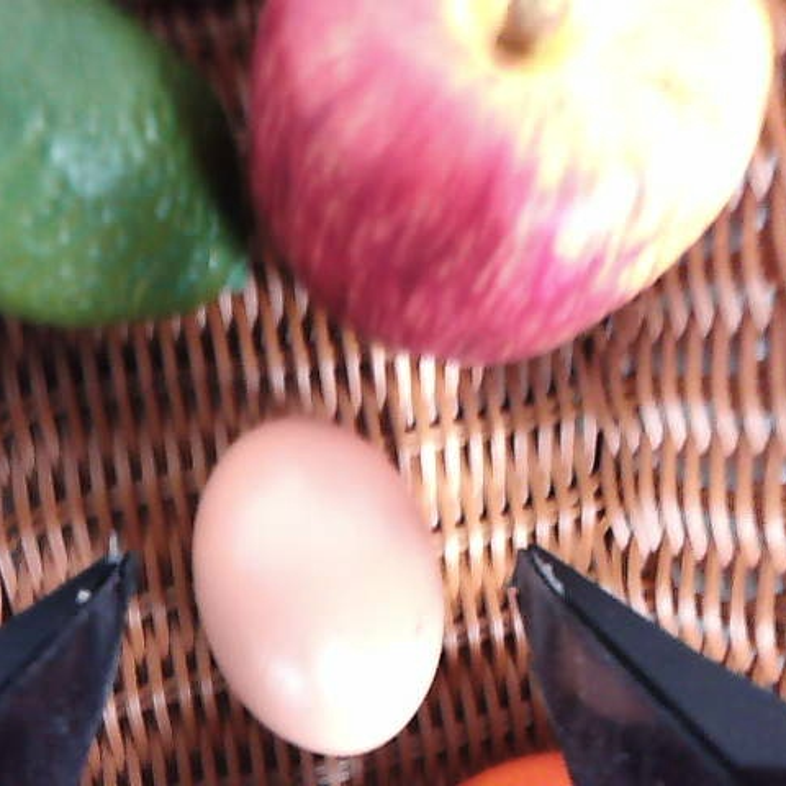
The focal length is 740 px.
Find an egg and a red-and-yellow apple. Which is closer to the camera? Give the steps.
Egg: pixel (320, 601), depth ≈ 11.7 cm
Red-and-yellow apple: pixel (480, 171), depth ≈ 8.1 cm
Comparison: 8.1 < 11.7
Answer: red-and-yellow apple
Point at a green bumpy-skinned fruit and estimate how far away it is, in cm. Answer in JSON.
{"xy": [25, 148], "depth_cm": 9.6}
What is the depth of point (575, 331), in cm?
10.4
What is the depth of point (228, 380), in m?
0.151
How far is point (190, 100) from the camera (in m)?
0.110
